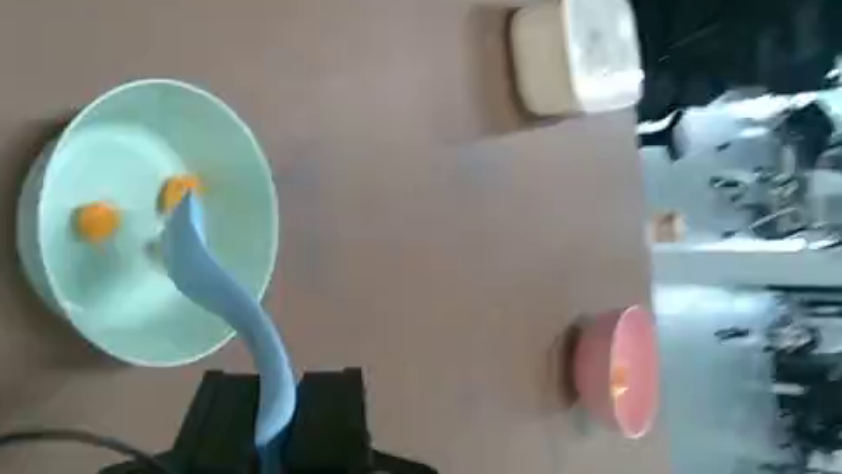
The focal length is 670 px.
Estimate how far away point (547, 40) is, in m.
0.60
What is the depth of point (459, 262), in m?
0.54
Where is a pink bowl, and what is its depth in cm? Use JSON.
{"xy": [614, 407], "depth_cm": 65.0}
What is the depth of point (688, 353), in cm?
409.6
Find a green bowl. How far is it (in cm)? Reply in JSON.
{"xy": [144, 134], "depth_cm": 31.4}
